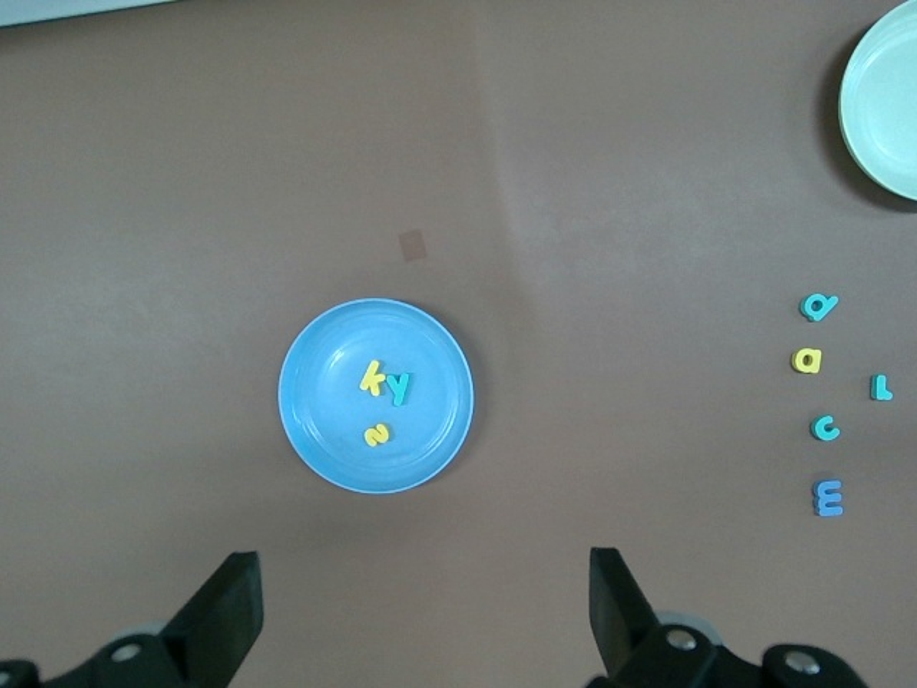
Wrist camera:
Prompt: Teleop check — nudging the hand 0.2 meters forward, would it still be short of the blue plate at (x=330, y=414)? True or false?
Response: true

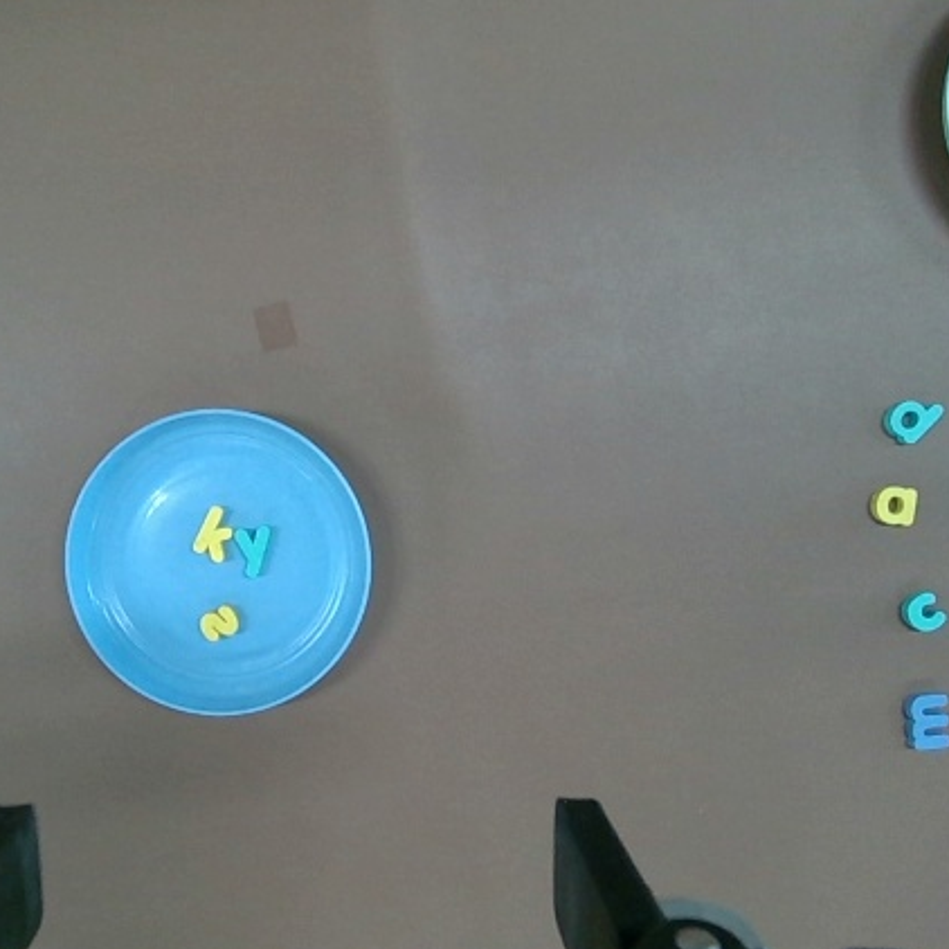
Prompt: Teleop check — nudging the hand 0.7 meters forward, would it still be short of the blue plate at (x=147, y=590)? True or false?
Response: false

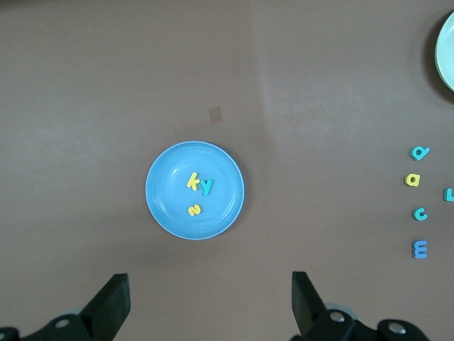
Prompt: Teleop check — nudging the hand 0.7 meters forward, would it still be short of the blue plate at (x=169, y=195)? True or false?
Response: false

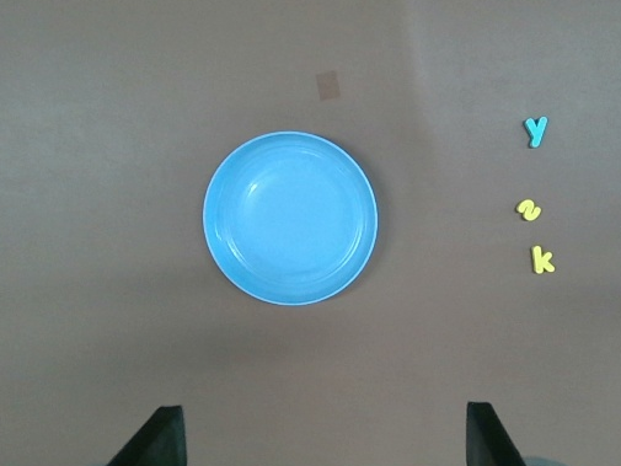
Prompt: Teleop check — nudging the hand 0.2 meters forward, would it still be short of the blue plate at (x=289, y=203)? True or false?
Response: true

